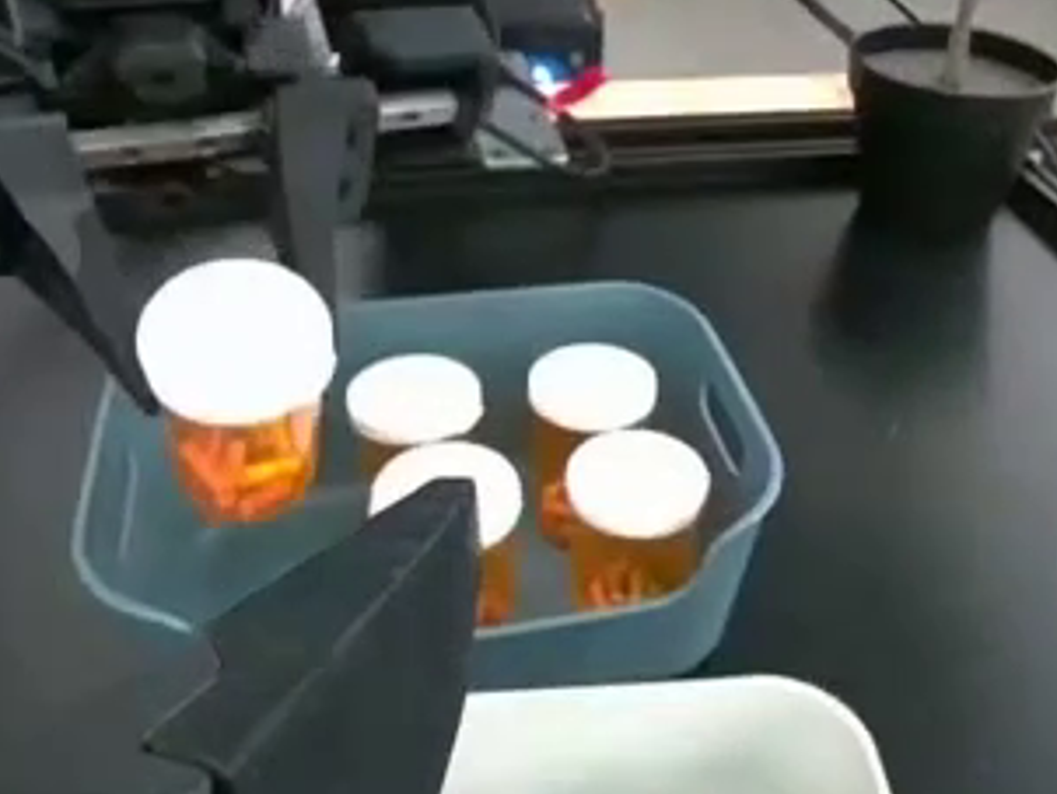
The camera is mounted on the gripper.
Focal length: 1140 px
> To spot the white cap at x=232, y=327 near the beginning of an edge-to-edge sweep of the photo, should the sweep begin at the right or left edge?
left
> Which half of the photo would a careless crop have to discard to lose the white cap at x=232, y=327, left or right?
left
